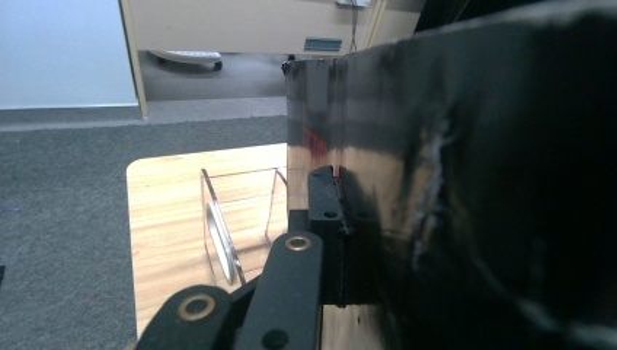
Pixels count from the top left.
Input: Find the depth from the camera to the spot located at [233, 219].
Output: Approximately 0.44 m.
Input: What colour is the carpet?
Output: grey
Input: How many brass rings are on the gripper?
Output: two
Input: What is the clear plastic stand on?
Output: a light wooden surface
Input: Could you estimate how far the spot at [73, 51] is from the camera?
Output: Roughly 1.25 m.
